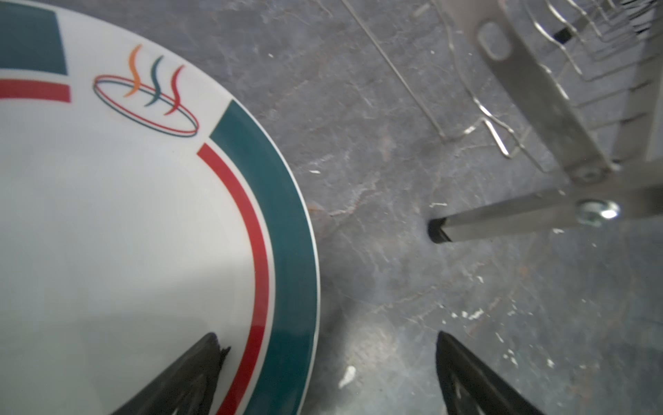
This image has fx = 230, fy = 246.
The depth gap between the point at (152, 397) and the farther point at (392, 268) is 0.081 m.
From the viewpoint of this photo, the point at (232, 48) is 0.133 m away.
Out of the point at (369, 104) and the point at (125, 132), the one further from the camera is the point at (369, 104).
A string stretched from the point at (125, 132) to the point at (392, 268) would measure 0.147 m.
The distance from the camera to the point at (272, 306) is 0.102 m.
